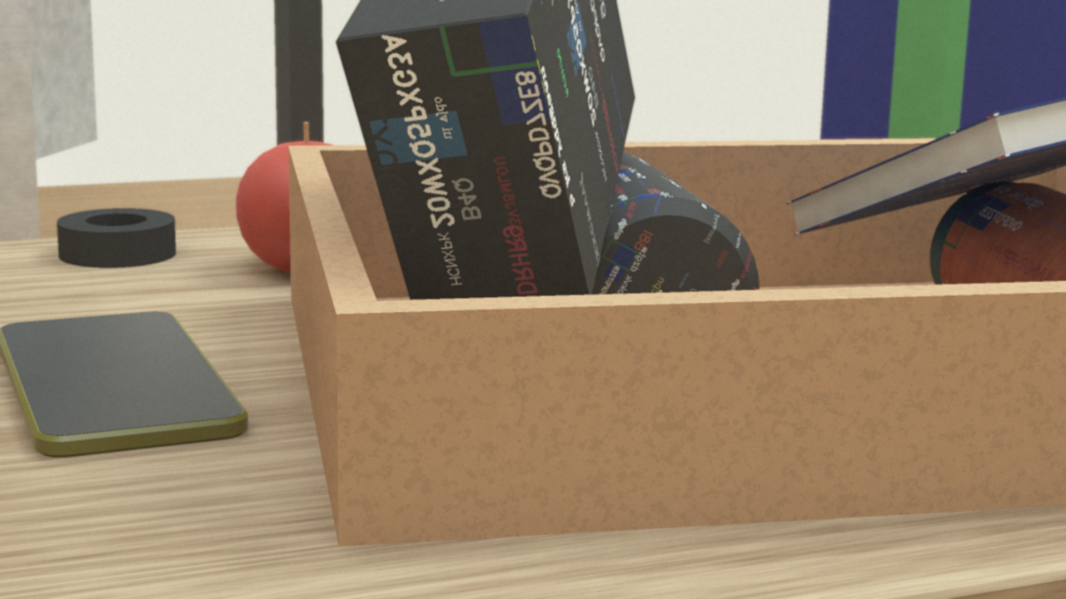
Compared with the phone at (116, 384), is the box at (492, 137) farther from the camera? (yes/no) No.
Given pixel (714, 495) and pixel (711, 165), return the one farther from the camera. Pixel (711, 165).
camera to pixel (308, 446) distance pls 60.0 cm.
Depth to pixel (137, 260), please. 85.5 cm.
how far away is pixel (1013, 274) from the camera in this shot 67.2 cm.
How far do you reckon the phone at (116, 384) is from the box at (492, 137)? 19.2 cm.
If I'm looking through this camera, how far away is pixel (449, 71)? 54.1 cm.
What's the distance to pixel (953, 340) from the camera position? 53.6 cm.
